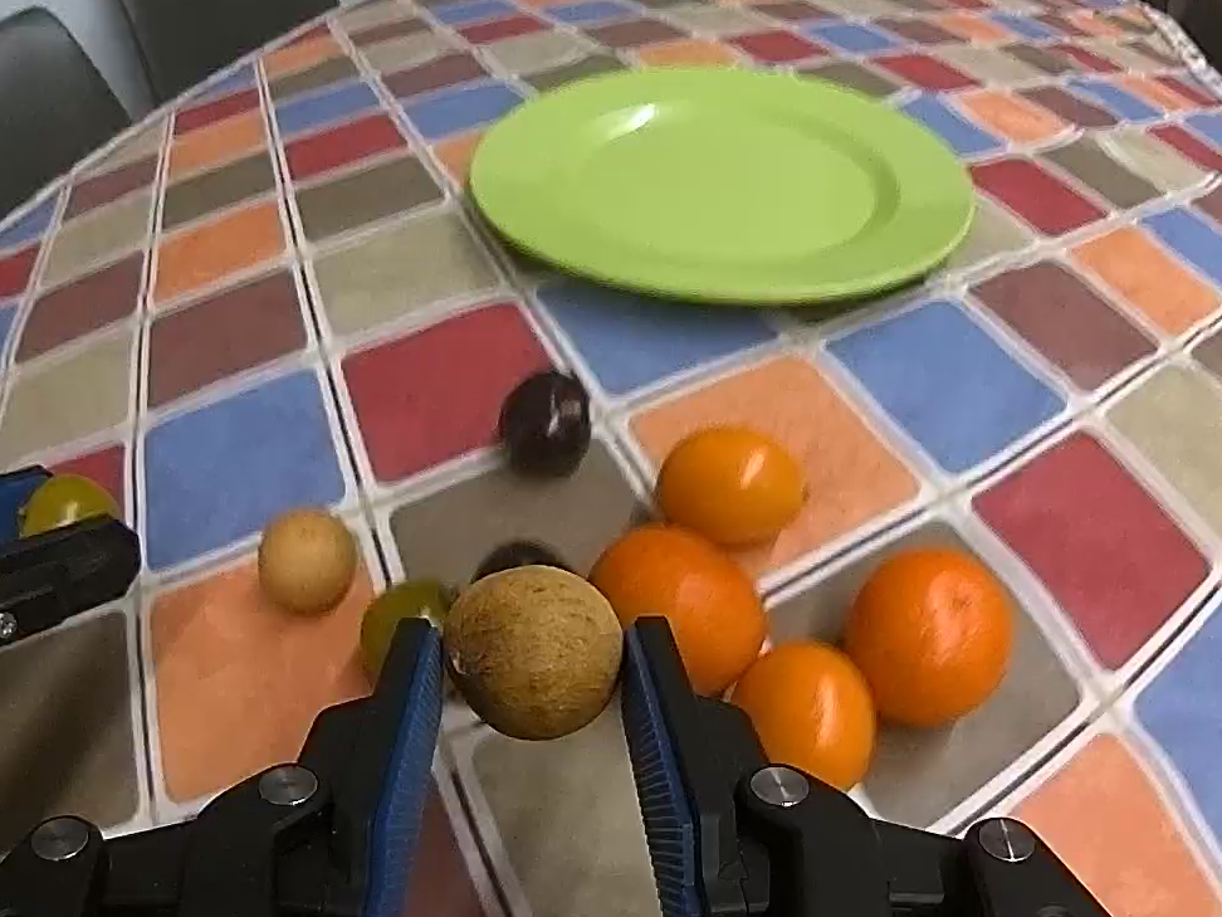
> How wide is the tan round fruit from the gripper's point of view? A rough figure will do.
3 cm.
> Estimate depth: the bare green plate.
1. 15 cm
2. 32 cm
2
